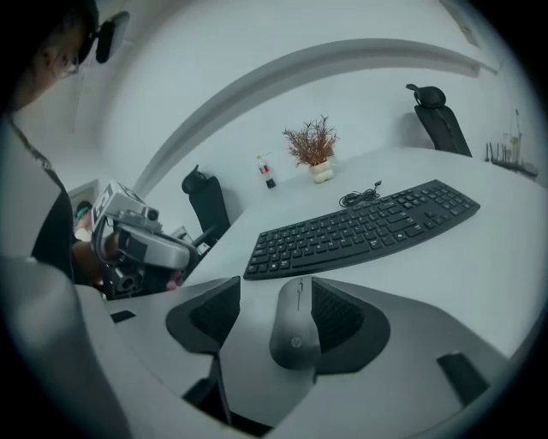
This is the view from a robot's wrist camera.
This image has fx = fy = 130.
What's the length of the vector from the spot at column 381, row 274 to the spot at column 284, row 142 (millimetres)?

895 mm.

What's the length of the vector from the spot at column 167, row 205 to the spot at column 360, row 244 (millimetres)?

1792 mm.

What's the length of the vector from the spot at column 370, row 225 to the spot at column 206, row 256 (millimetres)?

418 mm.

